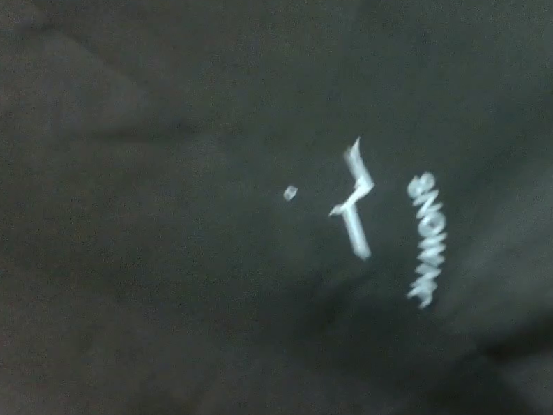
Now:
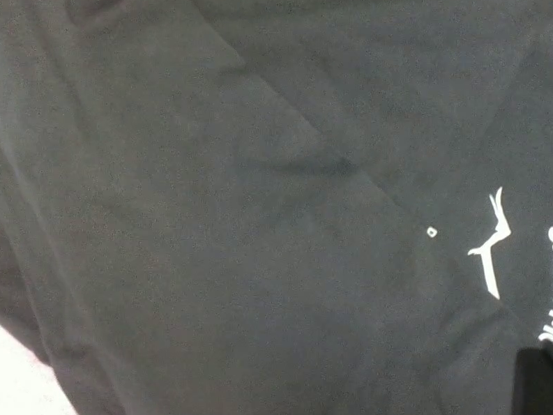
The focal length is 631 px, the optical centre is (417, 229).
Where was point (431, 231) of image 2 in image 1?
[288, 193]
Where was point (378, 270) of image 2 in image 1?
[237, 241]
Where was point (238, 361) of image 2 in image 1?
[98, 353]
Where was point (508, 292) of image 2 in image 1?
[376, 249]
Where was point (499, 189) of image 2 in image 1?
[355, 142]
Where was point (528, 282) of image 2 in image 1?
[396, 237]
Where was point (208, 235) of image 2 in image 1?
[40, 221]
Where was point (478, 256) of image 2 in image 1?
[341, 215]
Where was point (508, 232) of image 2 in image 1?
[370, 186]
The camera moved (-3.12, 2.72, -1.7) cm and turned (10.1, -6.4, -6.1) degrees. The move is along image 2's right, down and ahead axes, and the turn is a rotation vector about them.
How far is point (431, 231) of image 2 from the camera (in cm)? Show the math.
In image 1: (288, 193)
Lens distortion: small
Corrected for the turn = (288, 193) rotated by (-10.1, 6.4, 6.1) degrees = (358, 295)
Disparity in x = 358 - 431 = -73 px
Pixels from centre = 358 - 417 = -59 px
Depth = (focal length * move right - pixels from centre * move ahead) / disparity = (631 * (-3.12) - (-59) * (-1.7)) / (-73) = (-1968.72 - 100.3) / (-73) = -2069.02 / (-73) = 28.3 cm
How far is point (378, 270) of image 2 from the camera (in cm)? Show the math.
In image 1: (237, 241)
Lens distortion: small
Corrected for the turn = (237, 241) rotated by (-10.1, 6.4, 6.1) degrees = (303, 336)
Disparity in x = 303 - 378 = -75 px
Pixels from centre = 303 - 417 = -114 px
Depth = (focal length * move right - pixels from centre * move ahead) / disparity = (631 * (-3.12) - (-114) * (-1.7)) / (-75) = (-1968.72 - 193.8) / (-75) = -2162.52 / (-75) = 28.8 cm
